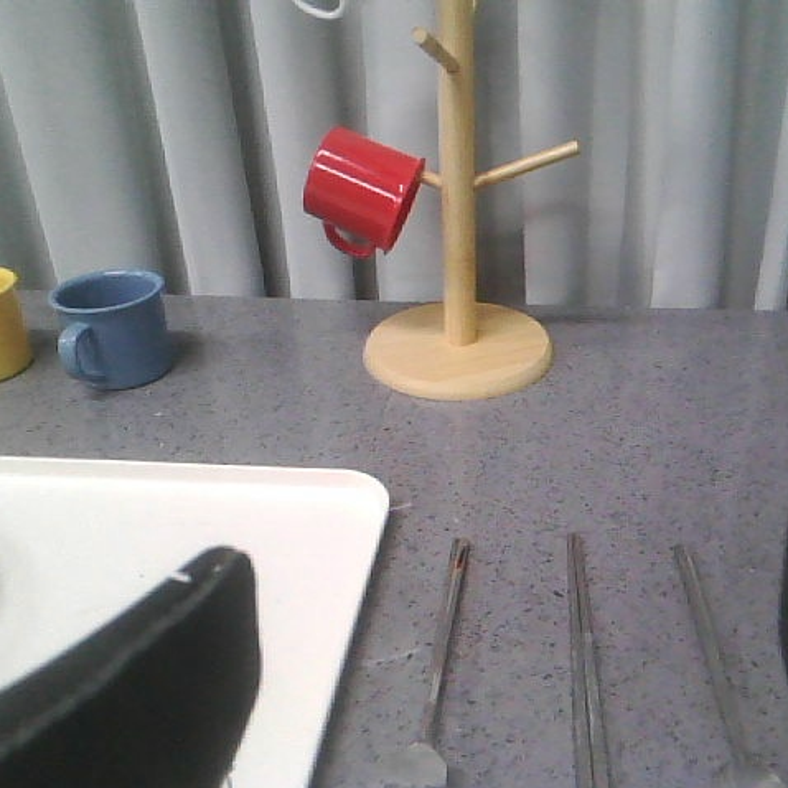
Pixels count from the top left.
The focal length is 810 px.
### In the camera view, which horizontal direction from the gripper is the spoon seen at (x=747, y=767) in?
right

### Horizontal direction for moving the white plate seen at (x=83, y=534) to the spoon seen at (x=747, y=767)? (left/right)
right

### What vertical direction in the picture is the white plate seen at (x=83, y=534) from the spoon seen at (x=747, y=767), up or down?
up

